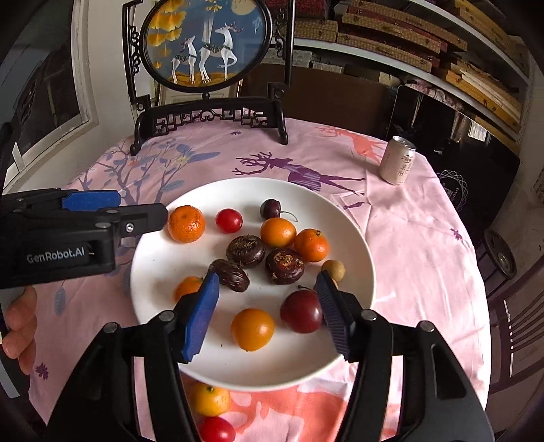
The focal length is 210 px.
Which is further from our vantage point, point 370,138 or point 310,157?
point 370,138

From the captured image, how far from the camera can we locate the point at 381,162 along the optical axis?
381 millimetres

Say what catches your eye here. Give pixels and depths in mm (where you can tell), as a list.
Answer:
- white plate (354, 238): 231 mm
- drink can (398, 160): 337 mm
- dark plum (301, 311): 160 mm
- red tomato (228, 221): 241 mm
- tangerine (210, 398)

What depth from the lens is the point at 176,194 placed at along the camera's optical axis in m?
0.312

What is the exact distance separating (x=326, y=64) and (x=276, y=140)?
86.4 cm

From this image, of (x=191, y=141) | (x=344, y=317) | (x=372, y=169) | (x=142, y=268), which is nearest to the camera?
(x=344, y=317)

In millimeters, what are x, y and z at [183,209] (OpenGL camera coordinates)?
(-99, 14, -228)

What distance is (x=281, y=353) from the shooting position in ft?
0.524

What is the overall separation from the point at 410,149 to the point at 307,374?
0.401 meters

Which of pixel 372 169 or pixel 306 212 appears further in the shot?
pixel 372 169

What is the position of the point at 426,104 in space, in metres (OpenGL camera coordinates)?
(0.765, 0.571, -0.681)

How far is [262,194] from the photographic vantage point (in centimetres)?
28.8

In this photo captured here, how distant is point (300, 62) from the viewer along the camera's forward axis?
35.84 inches

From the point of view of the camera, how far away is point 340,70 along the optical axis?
0.890 meters

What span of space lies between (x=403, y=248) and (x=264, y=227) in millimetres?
201

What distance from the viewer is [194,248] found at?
0.778 feet

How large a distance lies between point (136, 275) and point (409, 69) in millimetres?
1319

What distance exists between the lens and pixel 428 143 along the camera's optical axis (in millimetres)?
783
